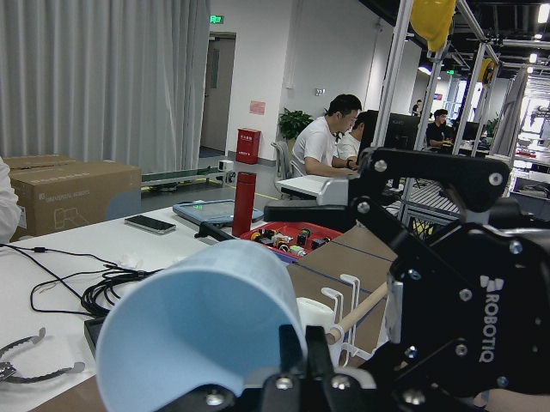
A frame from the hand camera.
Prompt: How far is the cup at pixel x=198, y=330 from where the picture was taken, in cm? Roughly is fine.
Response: The cup at pixel x=198, y=330 sits about 20 cm away.

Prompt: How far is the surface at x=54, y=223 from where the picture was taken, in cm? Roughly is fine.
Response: The surface at x=54, y=223 sits about 264 cm away.

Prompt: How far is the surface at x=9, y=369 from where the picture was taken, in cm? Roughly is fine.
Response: The surface at x=9, y=369 sits about 63 cm away.

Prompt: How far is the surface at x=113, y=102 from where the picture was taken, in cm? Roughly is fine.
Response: The surface at x=113, y=102 sits about 379 cm away.

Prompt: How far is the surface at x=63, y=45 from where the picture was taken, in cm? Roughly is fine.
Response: The surface at x=63, y=45 sits about 329 cm away.

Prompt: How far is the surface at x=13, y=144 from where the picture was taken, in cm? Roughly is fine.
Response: The surface at x=13, y=144 sits about 314 cm away.

